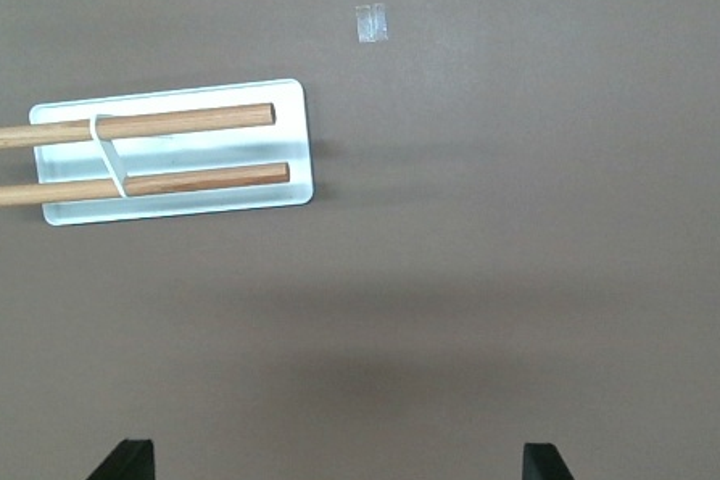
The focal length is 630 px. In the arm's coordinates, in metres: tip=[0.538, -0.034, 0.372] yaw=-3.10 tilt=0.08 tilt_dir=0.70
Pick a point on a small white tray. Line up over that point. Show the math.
Small white tray: pixel (281, 142)
Spot straight below the gripper: (396, 229)
Error right in the image ≈ -0.097 m
Error up in the image ≈ 0.077 m
Image right, in the arm's axes = (cos(yaw), sin(yaw)) = (cos(-3.10), sin(-3.10)) = (-0.999, -0.042)
Image up, in the arm's axes = (-sin(yaw), cos(yaw)) = (0.042, -0.999)
Move = error right * image right + error up * image up = -0.097 * (-0.999, -0.042) + 0.077 * (0.042, -0.999) = (0.100, -0.073) m
New position = tip + move = (0.538, -0.034) + (0.100, -0.073) = (0.638, -0.107) m
Length of the move = sqrt(0.100^2 + (-0.073)^2) = 0.124 m
Lined up already (within 0.02 m)? 0.124 >= 0.02, so no
